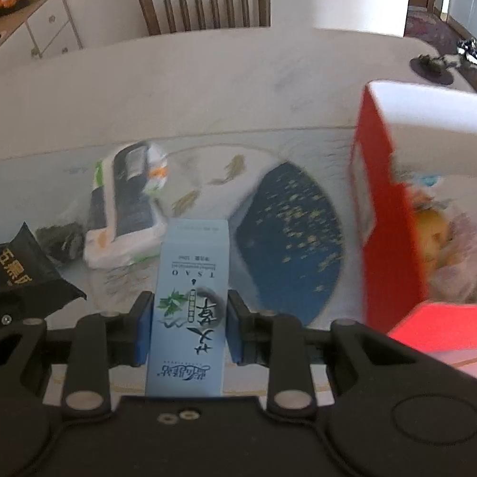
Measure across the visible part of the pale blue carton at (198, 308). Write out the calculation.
Actual size ≈ 2.5 cm
Edges: (154, 305), (225, 311)
Size in pixels = √((225 - 154)² + (311 - 305)²) = 71 px
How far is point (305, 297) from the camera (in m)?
0.282
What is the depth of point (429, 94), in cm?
25.9
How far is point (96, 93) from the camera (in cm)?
52.0
